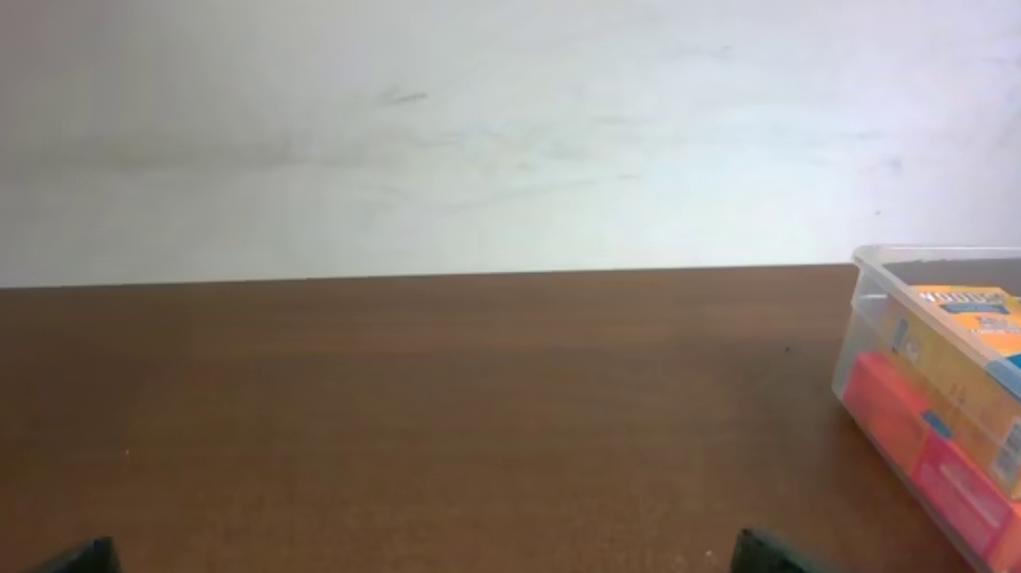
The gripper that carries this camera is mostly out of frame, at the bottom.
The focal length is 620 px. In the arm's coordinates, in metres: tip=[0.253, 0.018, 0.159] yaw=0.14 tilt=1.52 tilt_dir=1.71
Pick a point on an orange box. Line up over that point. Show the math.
Orange box: pixel (966, 414)
Going straight down, the gripper lands: below the picture
Offset right in the picture: about 0.261 m
Offset up in the picture: about 0.183 m
Picture right, in the arm's axes = (cos(yaw), sin(yaw)) = (cos(0.14), sin(0.14)) = (0.990, 0.140)
Picture up, in the arm's axes = (-sin(yaw), cos(yaw)) = (-0.140, 0.990)
Move = offset right * picture right + offset up * picture up = 0.261 * (0.990, 0.140) + 0.183 * (-0.140, 0.990) = (0.233, 0.218) m
New position = tip + move = (0.253, 0.018) + (0.233, 0.218) = (0.486, 0.236) m
Distance to move = sqrt(0.233^2 + 0.218^2) = 0.319 m
Lined up to begin with (within 0.02 m)? 0.319 >= 0.02, so no
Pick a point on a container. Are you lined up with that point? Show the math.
Container: pixel (868, 328)
Going straight down, the gripper lands: below the picture
Offset right in the picture: about 0.268 m
Offset up in the picture: about 0.273 m
Picture right, in the arm's axes = (cos(yaw), sin(yaw)) = (cos(0.14), sin(0.14)) = (0.990, 0.140)
Picture up, in the arm's axes = (-sin(yaw), cos(yaw)) = (-0.140, 0.990)
Move = offset right * picture right + offset up * picture up = 0.268 * (0.990, 0.140) + 0.273 * (-0.140, 0.990) = (0.227, 0.308) m
New position = tip + move = (0.253, 0.018) + (0.227, 0.308) = (0.480, 0.326) m
Distance to move = sqrt(0.227^2 + 0.308^2) = 0.383 m
Lined up (within 0.02 m)? 0.383 >= 0.02, so no
